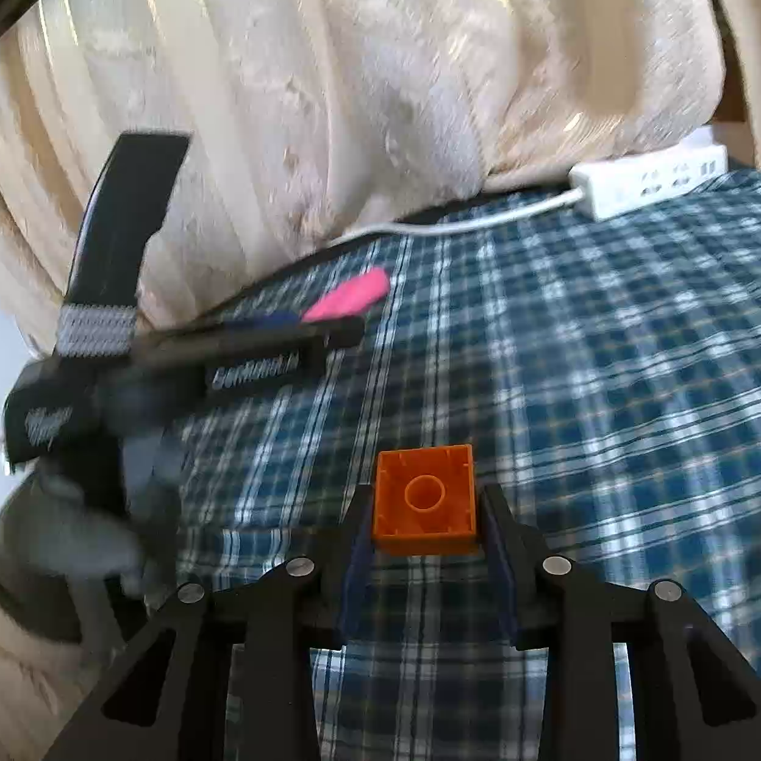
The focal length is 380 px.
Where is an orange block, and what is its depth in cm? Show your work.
Location: (424, 489)
Edges: (374, 501), (475, 499)
Apparent size = √((475 − 374)² + (501 − 499)²) = 101 px
Real size ≈ 3.0 cm
Depth = focal length × real size / apparent size = 380 × 3.0 / 101 = 11.3 cm
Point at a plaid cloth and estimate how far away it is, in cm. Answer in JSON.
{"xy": [678, 385], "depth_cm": 14.6}
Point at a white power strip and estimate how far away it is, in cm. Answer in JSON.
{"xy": [617, 186], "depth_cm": 24.4}
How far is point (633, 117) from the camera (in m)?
0.196
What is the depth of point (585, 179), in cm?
24.4
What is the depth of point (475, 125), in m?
0.262
